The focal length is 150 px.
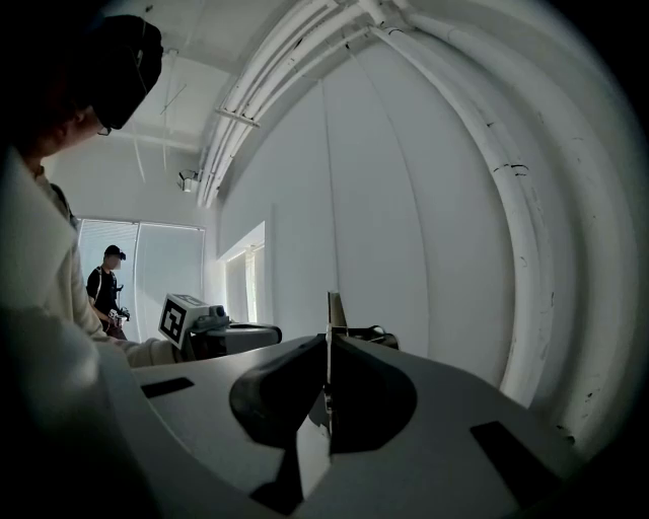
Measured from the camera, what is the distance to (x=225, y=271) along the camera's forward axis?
2.516m

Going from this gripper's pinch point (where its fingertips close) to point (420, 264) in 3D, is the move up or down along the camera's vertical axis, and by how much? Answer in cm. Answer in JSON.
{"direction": "up", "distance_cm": 4.2}

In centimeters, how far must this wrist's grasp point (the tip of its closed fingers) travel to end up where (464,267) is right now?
37.4

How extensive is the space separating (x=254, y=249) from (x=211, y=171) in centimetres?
139.3

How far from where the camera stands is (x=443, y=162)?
31.1 cm

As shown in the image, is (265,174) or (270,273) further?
(265,174)

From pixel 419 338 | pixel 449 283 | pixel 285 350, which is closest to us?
pixel 285 350

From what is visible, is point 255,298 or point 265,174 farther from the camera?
point 255,298

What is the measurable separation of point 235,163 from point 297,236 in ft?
7.987

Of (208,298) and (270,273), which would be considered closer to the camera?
(270,273)

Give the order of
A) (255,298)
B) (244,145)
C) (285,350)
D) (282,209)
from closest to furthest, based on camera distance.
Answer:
(285,350)
(282,209)
(255,298)
(244,145)

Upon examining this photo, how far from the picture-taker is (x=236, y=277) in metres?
1.957

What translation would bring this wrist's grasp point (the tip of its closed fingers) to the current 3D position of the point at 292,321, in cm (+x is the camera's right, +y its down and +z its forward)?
(-16.4, 25.2, 60.8)

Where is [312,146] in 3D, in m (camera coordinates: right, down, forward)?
(-0.075, -0.591, 0.688)

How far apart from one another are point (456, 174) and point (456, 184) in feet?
0.095

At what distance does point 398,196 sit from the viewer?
40.4 centimetres

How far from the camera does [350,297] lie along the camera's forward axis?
500 mm

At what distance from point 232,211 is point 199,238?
1.243 metres

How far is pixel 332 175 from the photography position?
1.921 feet

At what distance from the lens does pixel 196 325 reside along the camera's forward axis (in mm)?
180

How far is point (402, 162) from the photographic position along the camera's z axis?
0.392 m

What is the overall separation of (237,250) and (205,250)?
1291 millimetres

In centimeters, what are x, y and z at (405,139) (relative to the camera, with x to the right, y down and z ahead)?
(24.6, -38.2, 37.9)

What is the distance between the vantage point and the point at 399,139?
0.393m

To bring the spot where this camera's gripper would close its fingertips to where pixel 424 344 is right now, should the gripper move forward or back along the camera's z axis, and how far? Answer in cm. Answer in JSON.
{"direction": "forward", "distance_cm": 22.6}

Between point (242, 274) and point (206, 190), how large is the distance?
1.599 metres

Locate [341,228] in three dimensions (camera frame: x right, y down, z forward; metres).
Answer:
(0.050, -0.113, 0.542)
